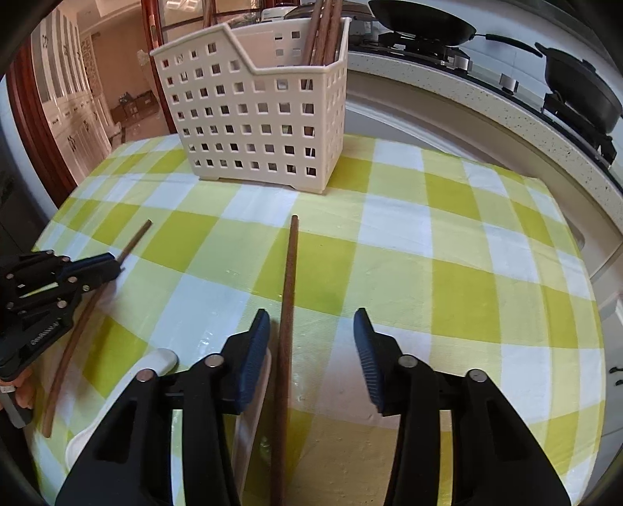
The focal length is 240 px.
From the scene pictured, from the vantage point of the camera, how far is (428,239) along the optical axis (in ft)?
0.550

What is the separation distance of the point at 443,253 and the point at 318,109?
135 mm

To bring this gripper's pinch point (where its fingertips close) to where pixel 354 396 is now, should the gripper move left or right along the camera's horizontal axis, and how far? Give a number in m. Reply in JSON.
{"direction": "right", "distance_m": 0.020}

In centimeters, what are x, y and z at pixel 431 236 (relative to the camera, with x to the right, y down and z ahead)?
(9.2, -1.6, 17.0)

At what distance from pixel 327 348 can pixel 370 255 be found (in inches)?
2.76

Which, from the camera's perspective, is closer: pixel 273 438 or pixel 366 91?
pixel 273 438

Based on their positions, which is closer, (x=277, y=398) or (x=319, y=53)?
(x=277, y=398)

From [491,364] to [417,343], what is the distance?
0.056 meters

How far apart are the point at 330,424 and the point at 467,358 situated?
0.088m

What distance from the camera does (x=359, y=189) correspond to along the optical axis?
0.204m

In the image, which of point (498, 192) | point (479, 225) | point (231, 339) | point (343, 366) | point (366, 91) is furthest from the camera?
point (366, 91)

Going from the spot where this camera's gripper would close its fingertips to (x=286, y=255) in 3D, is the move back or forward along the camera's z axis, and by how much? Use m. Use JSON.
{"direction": "forward", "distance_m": 0.034}

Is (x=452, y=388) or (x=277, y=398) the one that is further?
(x=277, y=398)

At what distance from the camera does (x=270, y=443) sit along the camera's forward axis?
9.3 centimetres

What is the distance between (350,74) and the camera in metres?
0.394

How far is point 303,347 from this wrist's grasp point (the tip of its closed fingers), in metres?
0.015

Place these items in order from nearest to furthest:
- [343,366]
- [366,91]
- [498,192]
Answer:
[343,366], [498,192], [366,91]

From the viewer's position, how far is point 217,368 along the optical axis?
0.237 ft

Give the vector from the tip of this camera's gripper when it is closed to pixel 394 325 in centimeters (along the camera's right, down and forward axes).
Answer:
(4.6, 0.3, 0.1)

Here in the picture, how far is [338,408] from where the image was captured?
10.4 centimetres

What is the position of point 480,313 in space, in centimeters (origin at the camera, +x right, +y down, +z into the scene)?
(11.2, 3.7, 13.0)

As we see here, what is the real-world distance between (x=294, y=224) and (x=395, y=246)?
77mm

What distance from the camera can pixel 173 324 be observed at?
132 millimetres

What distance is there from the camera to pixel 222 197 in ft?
0.672

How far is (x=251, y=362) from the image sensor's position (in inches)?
3.26

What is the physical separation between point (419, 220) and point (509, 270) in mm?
90

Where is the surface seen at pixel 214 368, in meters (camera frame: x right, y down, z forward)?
(-0.034, 0.038, 0.072)
